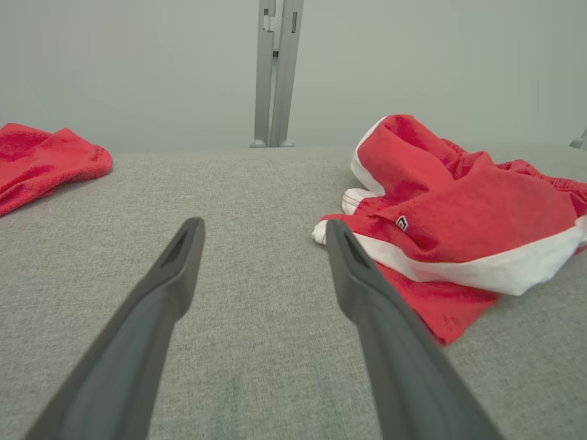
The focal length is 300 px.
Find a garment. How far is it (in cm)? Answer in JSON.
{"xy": [469, 224], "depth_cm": 18.2}
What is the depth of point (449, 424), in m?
0.049
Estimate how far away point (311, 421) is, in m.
0.147
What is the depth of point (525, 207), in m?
0.191
